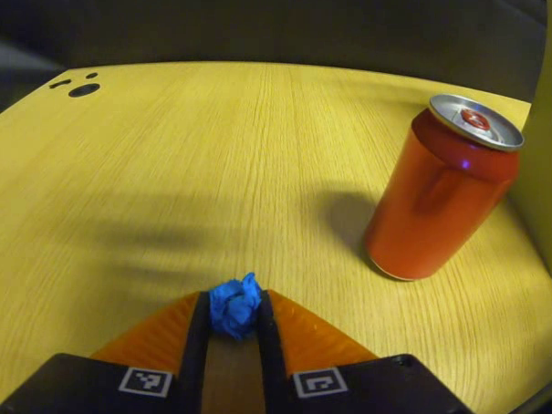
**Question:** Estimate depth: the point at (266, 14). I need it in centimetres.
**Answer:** It's about 35 cm away.

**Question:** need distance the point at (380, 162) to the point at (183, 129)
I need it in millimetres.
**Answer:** approx 210 mm

